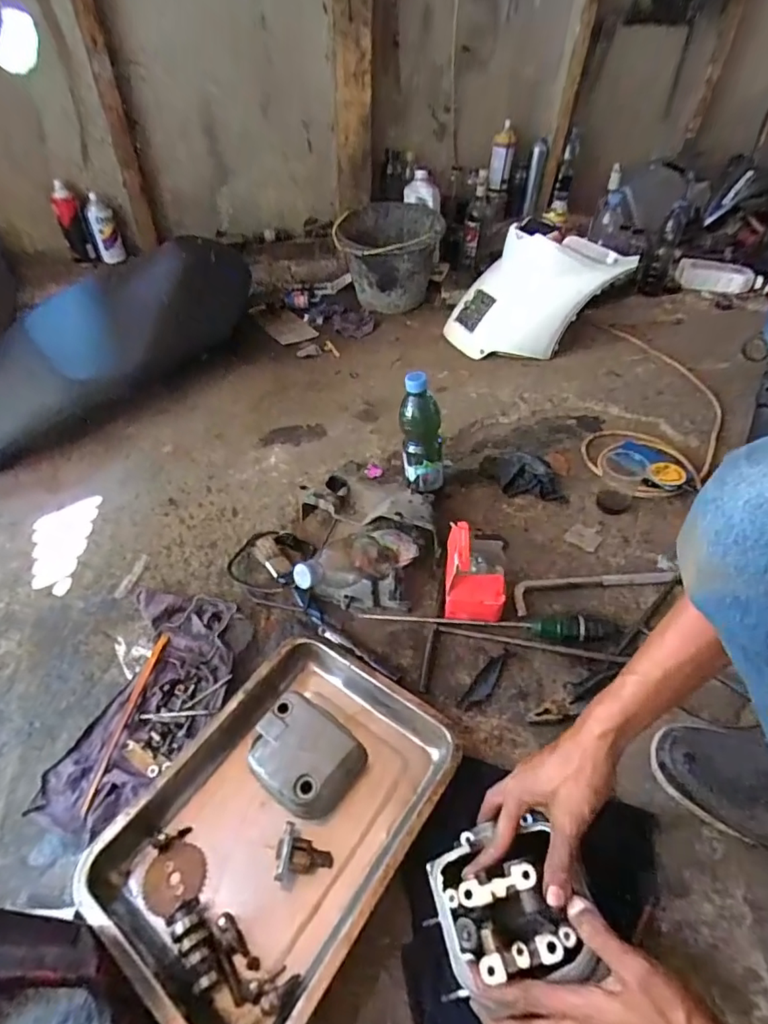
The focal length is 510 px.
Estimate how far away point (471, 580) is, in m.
0.651
